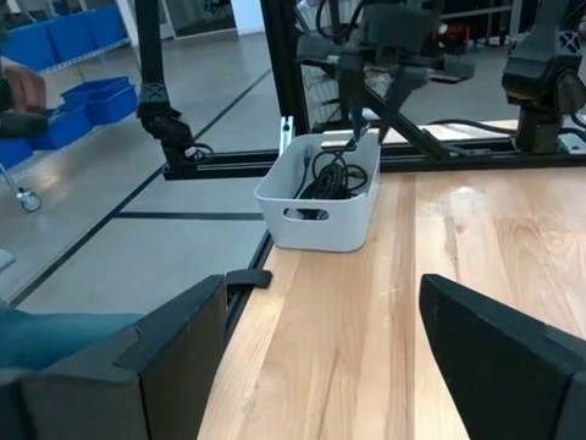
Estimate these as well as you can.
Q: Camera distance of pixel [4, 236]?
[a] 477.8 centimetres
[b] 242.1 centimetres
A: b
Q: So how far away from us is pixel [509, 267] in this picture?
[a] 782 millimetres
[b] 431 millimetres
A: b
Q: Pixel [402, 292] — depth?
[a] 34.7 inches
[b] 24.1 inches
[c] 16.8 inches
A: c
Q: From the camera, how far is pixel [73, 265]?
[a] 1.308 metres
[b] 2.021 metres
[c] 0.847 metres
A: b
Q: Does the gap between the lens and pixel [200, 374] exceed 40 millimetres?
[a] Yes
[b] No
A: a
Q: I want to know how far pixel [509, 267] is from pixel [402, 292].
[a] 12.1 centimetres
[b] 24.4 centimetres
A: a
